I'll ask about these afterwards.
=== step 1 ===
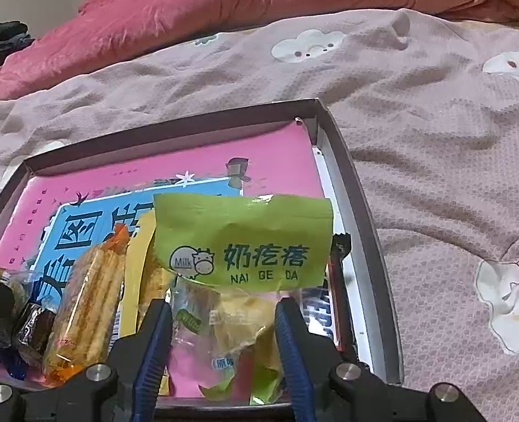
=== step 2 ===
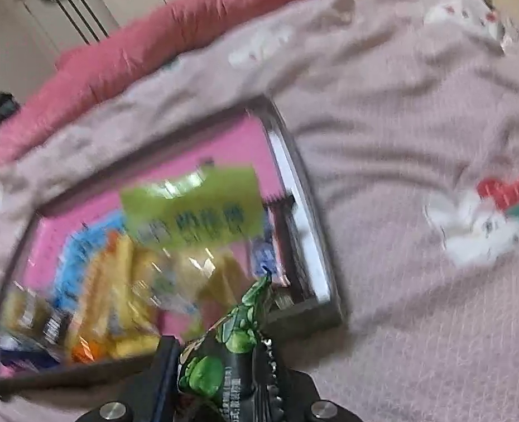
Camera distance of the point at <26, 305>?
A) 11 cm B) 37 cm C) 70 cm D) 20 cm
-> D) 20 cm
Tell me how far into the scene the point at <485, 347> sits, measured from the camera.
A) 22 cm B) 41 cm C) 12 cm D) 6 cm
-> C) 12 cm
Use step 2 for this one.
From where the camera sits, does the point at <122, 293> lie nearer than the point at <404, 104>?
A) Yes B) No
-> A) Yes
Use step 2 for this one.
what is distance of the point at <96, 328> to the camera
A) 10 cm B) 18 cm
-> B) 18 cm
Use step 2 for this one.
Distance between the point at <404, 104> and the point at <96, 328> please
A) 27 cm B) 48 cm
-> A) 27 cm
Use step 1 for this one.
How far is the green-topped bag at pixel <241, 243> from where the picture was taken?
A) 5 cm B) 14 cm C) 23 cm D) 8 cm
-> B) 14 cm
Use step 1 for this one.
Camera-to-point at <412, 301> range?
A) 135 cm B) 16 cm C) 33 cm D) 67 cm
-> B) 16 cm
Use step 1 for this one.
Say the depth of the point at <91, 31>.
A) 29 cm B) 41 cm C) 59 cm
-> C) 59 cm
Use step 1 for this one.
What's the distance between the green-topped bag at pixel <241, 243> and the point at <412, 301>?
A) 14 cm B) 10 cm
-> B) 10 cm
